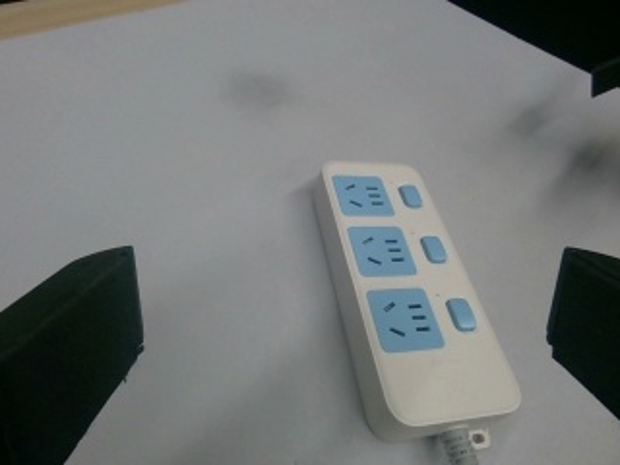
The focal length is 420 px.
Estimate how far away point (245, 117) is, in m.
0.334
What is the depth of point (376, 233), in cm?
24.3
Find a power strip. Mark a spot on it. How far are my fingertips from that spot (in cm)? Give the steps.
Where the fingertips would meet: pixel (342, 260), depth ≈ 11.4 cm
Power strip: pixel (434, 378), depth ≈ 19.4 cm
Ahead = object depth − fingertip depth = 19.4 − 11.4 = 8.0 cm
Right of the fingertips ≈ 5.0 cm
Down from the fingertips ≈ 6.0 cm
Total distance = √(ahead² + right² + down²) = √(8.0² + 5.0² + 6.0²) = 11.2 cm
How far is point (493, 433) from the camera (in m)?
0.215
